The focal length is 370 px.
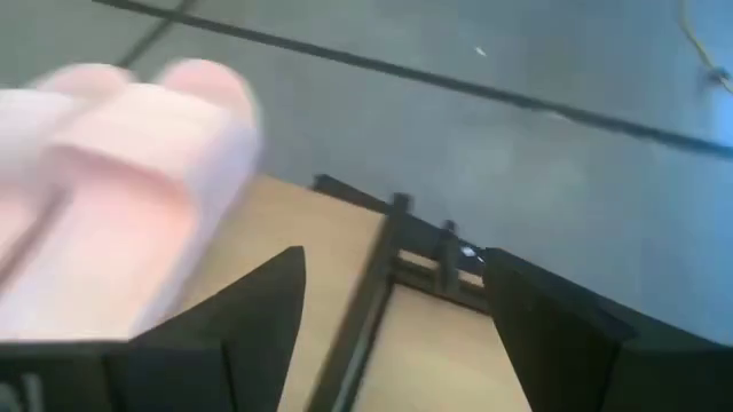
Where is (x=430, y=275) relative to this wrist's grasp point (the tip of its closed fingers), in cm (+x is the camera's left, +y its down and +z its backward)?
(-3.1, 2.8, -13.6)

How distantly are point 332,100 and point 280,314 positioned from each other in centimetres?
130.2

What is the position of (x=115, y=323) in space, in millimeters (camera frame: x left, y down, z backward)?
(134, 63, -194)

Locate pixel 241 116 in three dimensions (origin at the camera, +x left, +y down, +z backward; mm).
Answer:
(90, -63, -264)

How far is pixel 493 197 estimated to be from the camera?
1.10 meters

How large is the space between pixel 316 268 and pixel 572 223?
1.02m

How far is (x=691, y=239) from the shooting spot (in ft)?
3.36

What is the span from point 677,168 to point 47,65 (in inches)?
90.27

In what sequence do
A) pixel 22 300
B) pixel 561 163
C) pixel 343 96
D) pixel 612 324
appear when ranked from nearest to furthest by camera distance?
pixel 612 324 → pixel 22 300 → pixel 561 163 → pixel 343 96

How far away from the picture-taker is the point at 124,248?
0.22 m

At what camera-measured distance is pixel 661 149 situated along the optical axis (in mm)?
1169

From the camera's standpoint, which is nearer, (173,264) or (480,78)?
(173,264)

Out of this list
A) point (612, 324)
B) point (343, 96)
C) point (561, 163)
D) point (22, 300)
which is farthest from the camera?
point (343, 96)

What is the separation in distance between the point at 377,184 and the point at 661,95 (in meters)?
1.06

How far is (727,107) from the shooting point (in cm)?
124.4

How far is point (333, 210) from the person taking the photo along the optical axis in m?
0.26

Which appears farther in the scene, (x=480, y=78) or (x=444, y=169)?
(x=480, y=78)

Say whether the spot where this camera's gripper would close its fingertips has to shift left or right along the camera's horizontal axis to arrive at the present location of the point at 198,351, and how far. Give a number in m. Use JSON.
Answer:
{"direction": "left", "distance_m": 0.034}

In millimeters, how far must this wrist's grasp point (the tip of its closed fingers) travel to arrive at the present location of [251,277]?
46

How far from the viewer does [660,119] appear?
1.23 meters

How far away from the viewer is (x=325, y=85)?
1352mm

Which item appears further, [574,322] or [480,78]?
[480,78]

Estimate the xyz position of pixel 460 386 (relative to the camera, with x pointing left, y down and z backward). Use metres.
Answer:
(-0.055, 0.107, -0.216)

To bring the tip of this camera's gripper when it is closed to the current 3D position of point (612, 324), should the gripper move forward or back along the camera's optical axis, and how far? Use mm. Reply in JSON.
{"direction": "back", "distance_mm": 47}

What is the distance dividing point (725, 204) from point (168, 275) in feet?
4.77

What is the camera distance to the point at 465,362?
0.22 m

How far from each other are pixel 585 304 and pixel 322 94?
1342 mm
